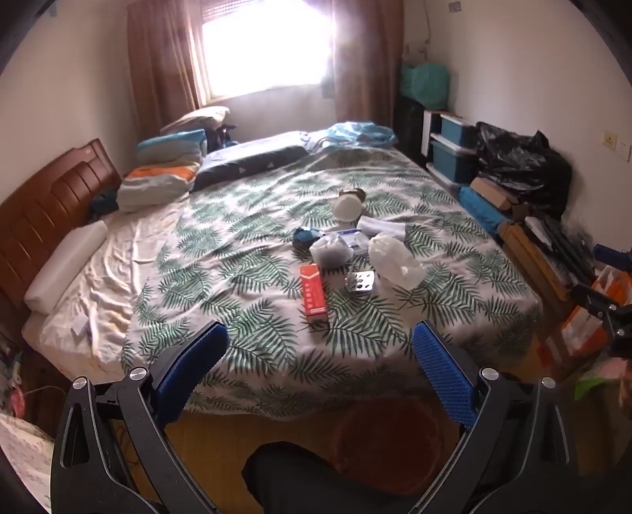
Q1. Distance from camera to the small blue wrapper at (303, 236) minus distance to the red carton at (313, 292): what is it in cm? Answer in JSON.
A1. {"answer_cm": 14.4}

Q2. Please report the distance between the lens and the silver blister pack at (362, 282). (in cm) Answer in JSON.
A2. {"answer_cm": 52.0}

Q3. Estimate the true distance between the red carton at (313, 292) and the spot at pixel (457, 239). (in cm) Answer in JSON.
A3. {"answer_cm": 41.7}

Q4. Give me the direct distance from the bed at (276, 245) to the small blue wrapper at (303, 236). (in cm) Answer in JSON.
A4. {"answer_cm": 8.8}

